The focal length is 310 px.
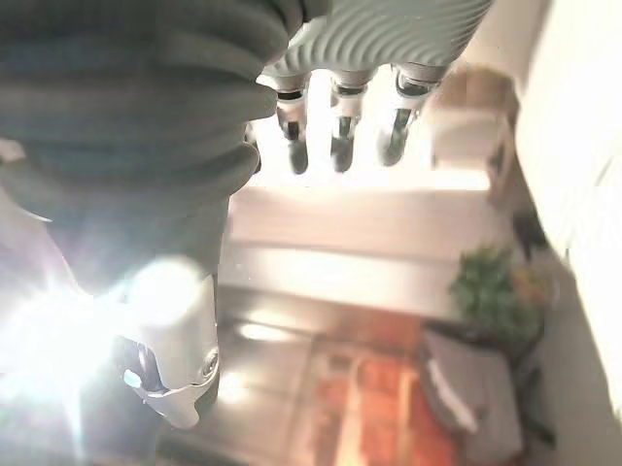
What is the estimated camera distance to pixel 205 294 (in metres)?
0.084

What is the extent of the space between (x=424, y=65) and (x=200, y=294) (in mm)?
156

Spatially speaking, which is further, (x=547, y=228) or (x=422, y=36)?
(x=547, y=228)

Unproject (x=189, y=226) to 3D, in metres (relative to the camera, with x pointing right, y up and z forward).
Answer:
(-0.027, 0.005, 0.076)

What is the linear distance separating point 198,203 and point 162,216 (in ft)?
0.041

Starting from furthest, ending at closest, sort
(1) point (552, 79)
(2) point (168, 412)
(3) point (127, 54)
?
(1) point (552, 79) → (2) point (168, 412) → (3) point (127, 54)

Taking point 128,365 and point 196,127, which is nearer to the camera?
point 196,127

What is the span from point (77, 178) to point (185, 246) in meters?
0.056

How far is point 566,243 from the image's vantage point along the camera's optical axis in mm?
872

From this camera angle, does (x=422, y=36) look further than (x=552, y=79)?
No

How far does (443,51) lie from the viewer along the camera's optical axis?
138 millimetres

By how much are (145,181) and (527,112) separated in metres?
1.453

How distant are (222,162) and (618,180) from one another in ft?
3.135

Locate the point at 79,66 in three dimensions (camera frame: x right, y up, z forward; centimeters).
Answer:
(-3.9, 3.2, 5.5)

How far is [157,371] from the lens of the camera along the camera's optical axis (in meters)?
0.100

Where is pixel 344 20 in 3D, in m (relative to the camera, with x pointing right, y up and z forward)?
(0.015, 0.072, 0.098)

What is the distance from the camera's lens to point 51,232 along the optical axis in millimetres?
122

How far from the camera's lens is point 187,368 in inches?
3.94

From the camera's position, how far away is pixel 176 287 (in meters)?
0.077

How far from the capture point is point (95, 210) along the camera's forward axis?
11.1 centimetres

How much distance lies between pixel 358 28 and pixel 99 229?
0.419 feet

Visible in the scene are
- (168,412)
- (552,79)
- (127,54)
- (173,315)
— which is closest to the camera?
(127,54)

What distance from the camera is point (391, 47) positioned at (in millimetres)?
131
